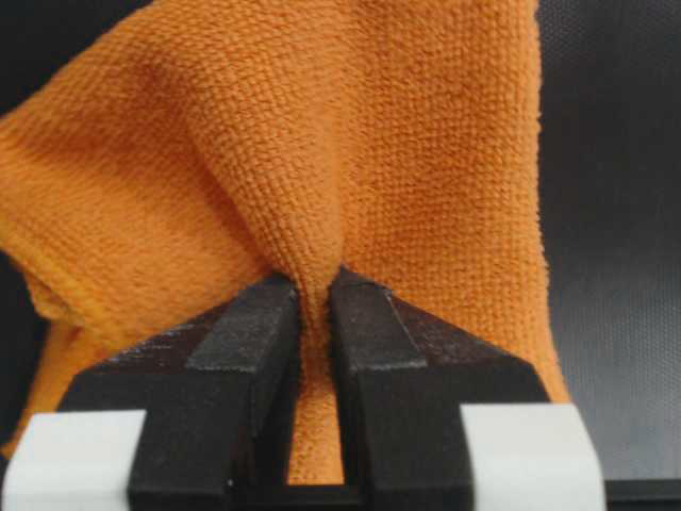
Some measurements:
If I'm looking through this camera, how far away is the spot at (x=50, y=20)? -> around 14.8 centimeters
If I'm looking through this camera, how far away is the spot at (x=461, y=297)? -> around 15.8 centimeters
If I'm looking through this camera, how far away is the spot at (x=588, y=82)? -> around 16.7 centimeters
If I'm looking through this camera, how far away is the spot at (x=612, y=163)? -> around 17.1 centimeters
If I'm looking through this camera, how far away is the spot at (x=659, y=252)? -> around 17.4 centimeters
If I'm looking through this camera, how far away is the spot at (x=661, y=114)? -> around 16.7 centimeters
